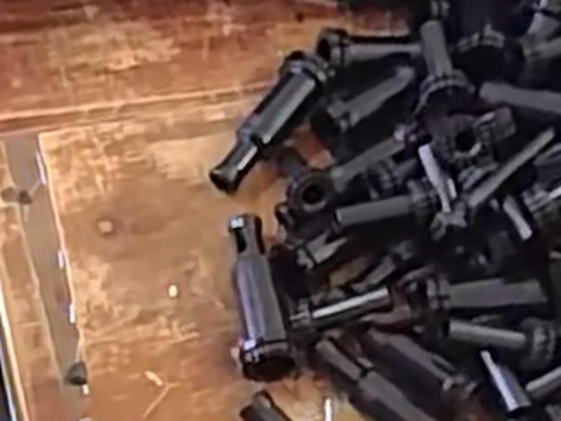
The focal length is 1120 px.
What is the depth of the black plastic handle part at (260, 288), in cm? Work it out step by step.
Opposite edges: (233, 216), (274, 381)
Physical size ~ 6.5 cm
Size in pixels = sqrt((274 - 233)**2 + (381 - 216)**2) = 170 px
Distance from the camera = focal length * physical size / size in pixels = 1120 * 6.5 / 170 = 42.8 cm
